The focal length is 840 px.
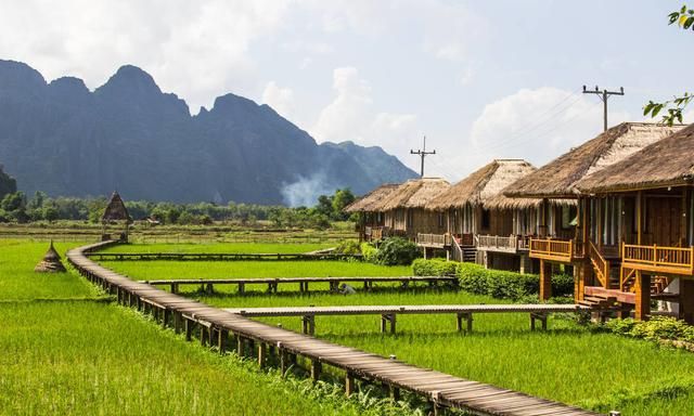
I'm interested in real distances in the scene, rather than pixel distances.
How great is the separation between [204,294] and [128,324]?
8.57 metres

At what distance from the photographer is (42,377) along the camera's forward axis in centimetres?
1266

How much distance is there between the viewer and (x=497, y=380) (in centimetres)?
1267

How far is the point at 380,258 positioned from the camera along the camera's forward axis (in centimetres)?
4478

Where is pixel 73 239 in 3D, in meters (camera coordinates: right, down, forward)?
(-23.45, 2.74, 72.06)

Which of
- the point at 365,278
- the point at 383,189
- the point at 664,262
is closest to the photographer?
the point at 664,262

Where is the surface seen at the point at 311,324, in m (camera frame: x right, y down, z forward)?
(-0.77, 2.53, 18.28)

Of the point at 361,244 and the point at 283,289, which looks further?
the point at 361,244

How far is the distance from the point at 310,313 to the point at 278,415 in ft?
26.1

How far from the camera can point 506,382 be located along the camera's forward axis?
12.5 m

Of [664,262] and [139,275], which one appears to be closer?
[664,262]

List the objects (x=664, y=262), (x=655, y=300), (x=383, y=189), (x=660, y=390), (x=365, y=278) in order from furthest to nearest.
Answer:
1. (x=383, y=189)
2. (x=365, y=278)
3. (x=655, y=300)
4. (x=664, y=262)
5. (x=660, y=390)

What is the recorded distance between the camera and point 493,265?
3481 cm

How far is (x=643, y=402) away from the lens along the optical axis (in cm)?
1116

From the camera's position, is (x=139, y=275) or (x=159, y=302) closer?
(x=159, y=302)

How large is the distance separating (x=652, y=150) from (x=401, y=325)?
7553 mm

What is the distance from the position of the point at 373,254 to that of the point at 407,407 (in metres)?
35.9

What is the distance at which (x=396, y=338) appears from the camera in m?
17.7

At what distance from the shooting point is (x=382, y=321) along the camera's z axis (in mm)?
18797

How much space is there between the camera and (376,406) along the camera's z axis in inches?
414

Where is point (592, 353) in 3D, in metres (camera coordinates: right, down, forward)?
(4.67, 2.77, 16.00)

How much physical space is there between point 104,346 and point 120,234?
55960 mm

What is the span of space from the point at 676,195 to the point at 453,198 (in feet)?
59.5
